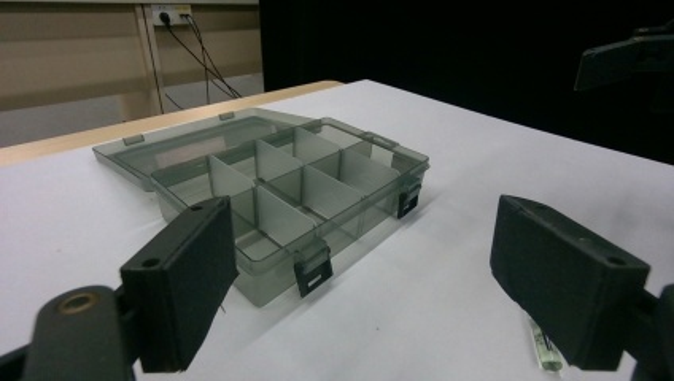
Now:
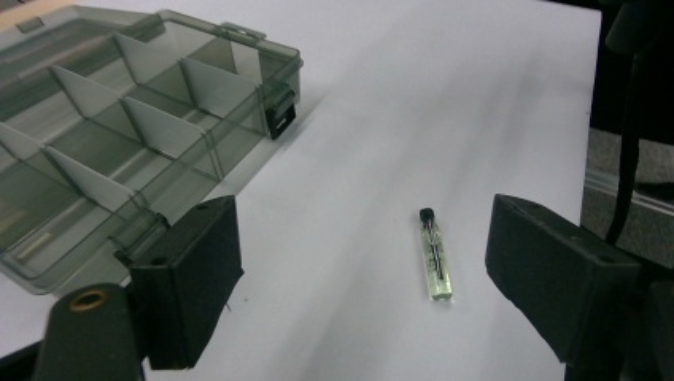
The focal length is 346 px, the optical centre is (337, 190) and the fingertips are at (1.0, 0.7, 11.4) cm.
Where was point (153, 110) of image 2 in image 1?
[325, 176]
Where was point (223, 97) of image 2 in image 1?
[366, 180]
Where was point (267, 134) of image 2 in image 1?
[394, 213]
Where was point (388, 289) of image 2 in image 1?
[500, 349]
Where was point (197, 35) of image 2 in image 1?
[348, 137]
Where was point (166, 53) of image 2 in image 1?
[331, 143]
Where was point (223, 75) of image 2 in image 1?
[372, 164]
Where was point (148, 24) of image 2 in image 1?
[314, 125]
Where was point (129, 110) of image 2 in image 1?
[304, 175]
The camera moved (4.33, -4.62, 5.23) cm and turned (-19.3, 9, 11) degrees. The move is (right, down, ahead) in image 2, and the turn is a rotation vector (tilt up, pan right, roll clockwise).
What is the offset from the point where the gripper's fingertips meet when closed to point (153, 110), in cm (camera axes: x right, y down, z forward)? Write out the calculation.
In image 1: (325, 176)
Lens distortion: small
With the camera's turn undone = (325, 176) rotated by (19.3, -9, -11) degrees = (252, 60)
Parallax in x = 252 - 153 = 99 px
Pixels from centre = 252 - 337 = -85 px
Depth = (focal length * move right - pixels from centre * move ahead) / parallax = (346 * 4.33 - (-85) * 5.23) / 99 = (1498.18 - (-444.55)) / 99 = 1942.73 / 99 = 19.6 cm
Right of the camera = (x - centre x) * depth / focal length = (153 - 337) * 19.6 / 346 = -10.4 cm
Down from the camera = (y - centre y) * depth / focal length = (110 - 190) * 19.6 / 346 = -4.5 cm
Offset = (right, down, depth) - fingertips = (-10.4, -4.5, 19.6) - (1.0, 0.7, 11.4) = (-11.4, -5.2, 8.2) cm
Would the fingertips close on that exact spot? no
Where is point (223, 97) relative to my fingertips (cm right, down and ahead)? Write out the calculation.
In image 1: (366, 180)
Lens distortion: small
With the camera's turn undone = (366, 180) rotated by (19.3, -9, -11) degrees = (297, 58)
Parallax in x = 297 - 223 = 74 px
Pixels from centre = 297 - 337 = -40 px
Depth = (focal length * move right - pixels from centre * move ahead) / parallax = (346 * 4.33 - (-40) * 5.23) / 74 = (1498.18 - (-209.2)) / 74 = 1707.38 / 74 = 23.1 cm
Right of the camera = (x - centre x) * depth / focal length = (223 - 337) * 23.1 / 346 = -7.6 cm
Down from the camera = (y - centre y) * depth / focal length = (97 - 190) * 23.1 / 346 = -6.2 cm
Offset = (right, down, depth) - fingertips = (-7.6, -6.2, 23.1) - (1.0, 0.7, 11.4) = (-8.6, -6.9, 11.7) cm
Would the fingertips close on that exact spot? no
